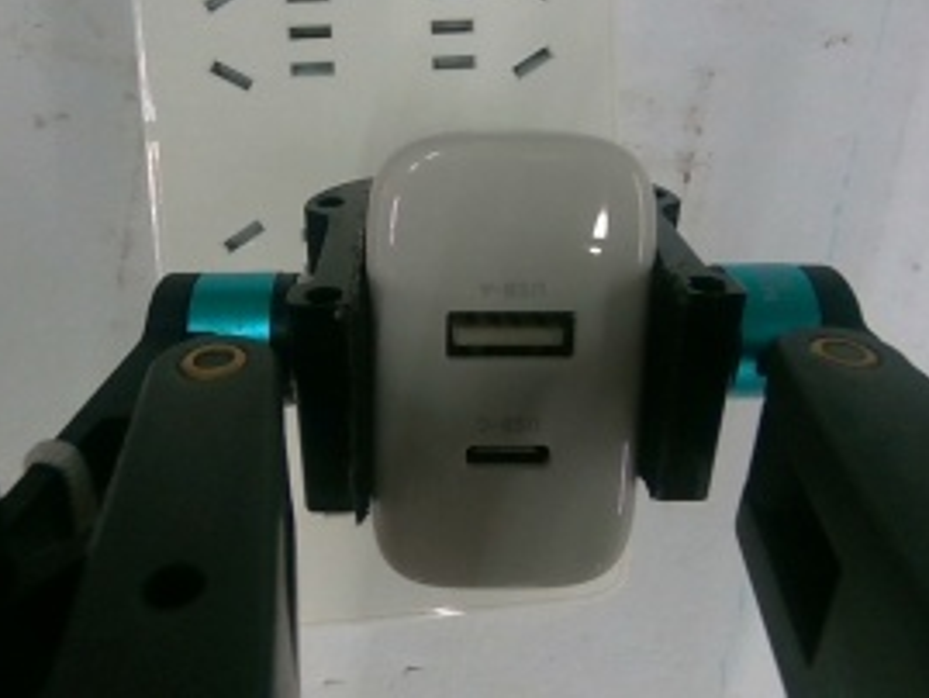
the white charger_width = 3.3cm
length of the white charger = 6.0cm
